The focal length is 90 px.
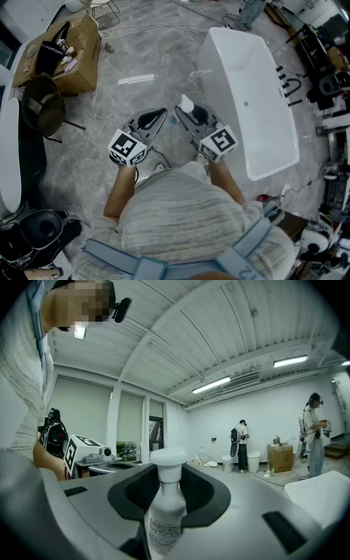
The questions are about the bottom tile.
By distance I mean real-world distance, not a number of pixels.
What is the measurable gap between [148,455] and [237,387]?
337.4 centimetres

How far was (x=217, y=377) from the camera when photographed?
7.519 ft

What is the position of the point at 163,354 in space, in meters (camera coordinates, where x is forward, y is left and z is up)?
(1.541, 0.241, 1.363)

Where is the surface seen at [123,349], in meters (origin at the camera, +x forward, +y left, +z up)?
(1.225, 0.988, 1.360)

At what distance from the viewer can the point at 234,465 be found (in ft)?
8.010

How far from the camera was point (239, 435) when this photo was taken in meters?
2.237

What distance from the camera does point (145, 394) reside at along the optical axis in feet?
8.177

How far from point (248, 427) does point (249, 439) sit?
15.55 inches

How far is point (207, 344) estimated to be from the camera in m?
1.313

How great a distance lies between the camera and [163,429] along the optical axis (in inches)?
118.07

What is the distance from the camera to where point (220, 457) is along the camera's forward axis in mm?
2868

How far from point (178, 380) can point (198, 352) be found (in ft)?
3.409

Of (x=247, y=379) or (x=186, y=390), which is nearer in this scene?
(x=247, y=379)

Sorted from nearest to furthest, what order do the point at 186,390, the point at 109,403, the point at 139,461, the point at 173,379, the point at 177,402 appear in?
1. the point at 109,403
2. the point at 139,461
3. the point at 173,379
4. the point at 186,390
5. the point at 177,402

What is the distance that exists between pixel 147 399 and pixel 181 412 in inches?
63.63

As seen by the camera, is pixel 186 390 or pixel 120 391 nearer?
pixel 120 391

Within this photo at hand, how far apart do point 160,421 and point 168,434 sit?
55.3 centimetres

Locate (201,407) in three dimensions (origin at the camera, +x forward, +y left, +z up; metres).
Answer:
(3.693, -1.182, 0.527)

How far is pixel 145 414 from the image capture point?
240.2cm

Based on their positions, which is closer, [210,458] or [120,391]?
[120,391]

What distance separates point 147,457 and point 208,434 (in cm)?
244.0

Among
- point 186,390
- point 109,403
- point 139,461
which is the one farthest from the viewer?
point 186,390

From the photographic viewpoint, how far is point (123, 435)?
1952mm
